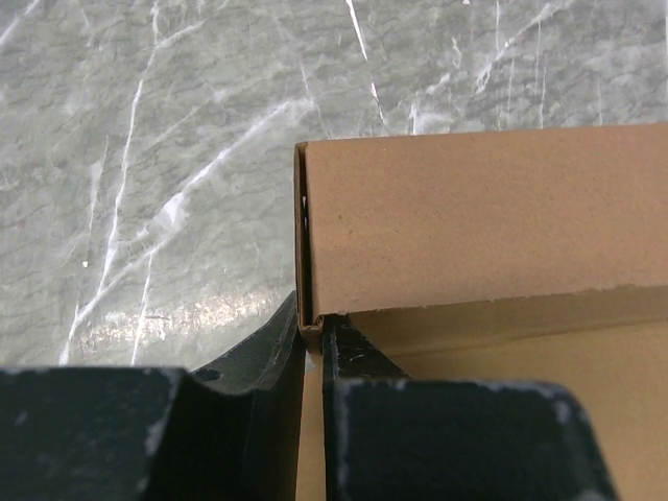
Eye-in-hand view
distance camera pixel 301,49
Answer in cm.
22.3 centimeters.
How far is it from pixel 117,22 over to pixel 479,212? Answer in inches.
8.8 inches.
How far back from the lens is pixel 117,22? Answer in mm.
219 millimeters.
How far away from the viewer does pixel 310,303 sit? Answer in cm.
11.1 centimeters.
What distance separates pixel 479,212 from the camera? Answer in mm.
102 millimeters.
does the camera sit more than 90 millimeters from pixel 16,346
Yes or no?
Yes.
